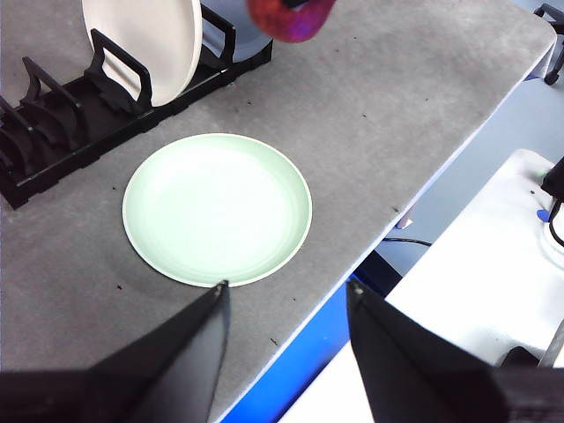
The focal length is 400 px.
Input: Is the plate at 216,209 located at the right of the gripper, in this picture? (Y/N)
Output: N
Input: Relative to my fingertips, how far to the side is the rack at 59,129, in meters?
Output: Estimate: 0.261 meters to the left.
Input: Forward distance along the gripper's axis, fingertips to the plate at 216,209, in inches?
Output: Around 12.0 inches forward.
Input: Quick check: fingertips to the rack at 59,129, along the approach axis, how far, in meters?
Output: About 0.347 meters, forward only.
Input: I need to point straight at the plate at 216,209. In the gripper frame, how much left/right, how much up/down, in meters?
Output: Move 0.081 meters to the left and 0.082 meters down.
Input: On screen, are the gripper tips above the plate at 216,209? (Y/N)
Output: N.
